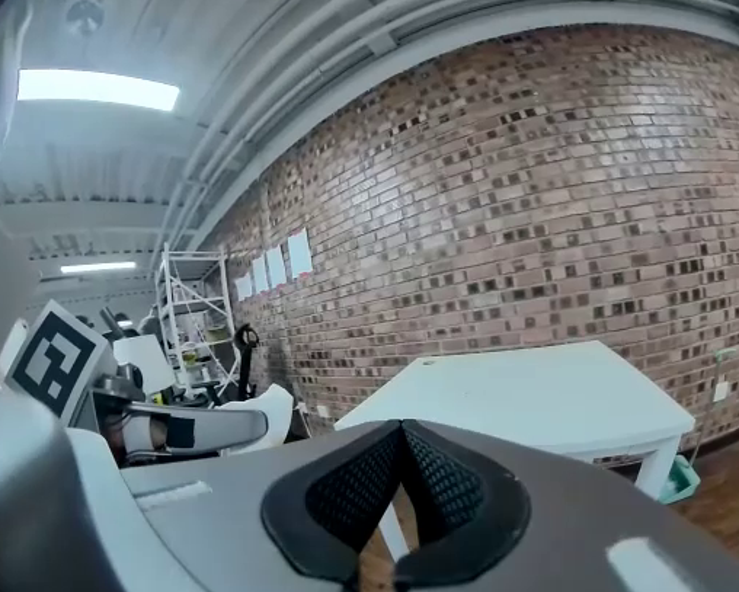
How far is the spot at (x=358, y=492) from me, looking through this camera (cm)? 6.7 cm.
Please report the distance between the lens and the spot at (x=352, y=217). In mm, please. 1234 mm.
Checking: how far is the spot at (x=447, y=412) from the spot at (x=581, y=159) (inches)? 42.8 in.
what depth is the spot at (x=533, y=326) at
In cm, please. 73.1 cm.
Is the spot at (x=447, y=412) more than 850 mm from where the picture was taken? No.
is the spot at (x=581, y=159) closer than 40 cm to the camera No.
